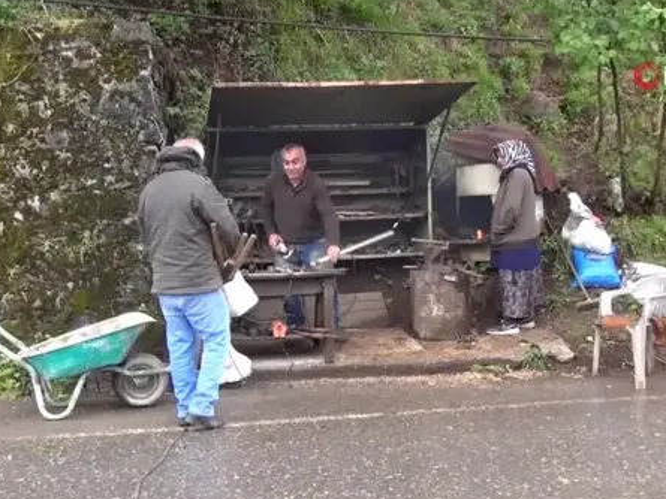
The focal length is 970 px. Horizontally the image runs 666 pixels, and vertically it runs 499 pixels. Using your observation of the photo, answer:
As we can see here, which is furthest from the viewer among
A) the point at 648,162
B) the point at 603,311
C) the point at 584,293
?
the point at 648,162

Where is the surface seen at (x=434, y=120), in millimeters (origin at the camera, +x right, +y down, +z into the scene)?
(1028, -1308, 9766)

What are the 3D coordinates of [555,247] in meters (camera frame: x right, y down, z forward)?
(2.14, -0.02, 9.28)

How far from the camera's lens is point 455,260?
28.9ft

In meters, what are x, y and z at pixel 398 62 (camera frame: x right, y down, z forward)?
(0.77, -2.19, 11.28)

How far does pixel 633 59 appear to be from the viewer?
8075mm

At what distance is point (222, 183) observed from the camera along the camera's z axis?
9631mm

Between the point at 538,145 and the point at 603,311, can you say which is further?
the point at 538,145

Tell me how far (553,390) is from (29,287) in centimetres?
395

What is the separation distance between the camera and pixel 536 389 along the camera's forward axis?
6994 millimetres

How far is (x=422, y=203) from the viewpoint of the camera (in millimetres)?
9625

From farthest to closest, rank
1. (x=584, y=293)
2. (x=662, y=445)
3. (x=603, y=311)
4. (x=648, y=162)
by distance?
(x=648, y=162), (x=584, y=293), (x=603, y=311), (x=662, y=445)

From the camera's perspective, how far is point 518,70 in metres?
12.0

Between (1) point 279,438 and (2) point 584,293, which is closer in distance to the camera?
(1) point 279,438

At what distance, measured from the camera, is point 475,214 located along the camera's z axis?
9.44 m

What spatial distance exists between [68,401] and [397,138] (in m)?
4.62

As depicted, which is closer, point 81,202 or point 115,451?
point 115,451

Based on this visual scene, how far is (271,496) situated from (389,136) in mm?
5640

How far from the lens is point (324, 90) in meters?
8.18

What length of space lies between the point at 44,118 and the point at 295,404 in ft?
9.54

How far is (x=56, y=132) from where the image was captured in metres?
7.34

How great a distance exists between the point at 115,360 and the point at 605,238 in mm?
4658

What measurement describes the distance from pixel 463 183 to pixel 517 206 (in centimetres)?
123
